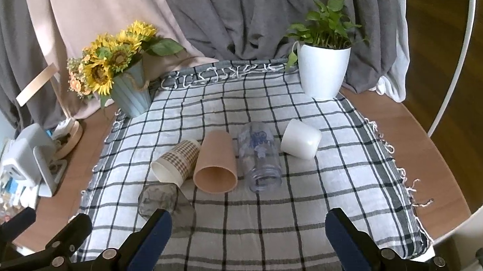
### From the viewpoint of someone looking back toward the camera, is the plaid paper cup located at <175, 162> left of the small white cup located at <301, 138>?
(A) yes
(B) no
(B)

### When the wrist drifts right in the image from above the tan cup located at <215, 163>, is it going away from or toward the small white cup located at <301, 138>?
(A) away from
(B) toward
(B)

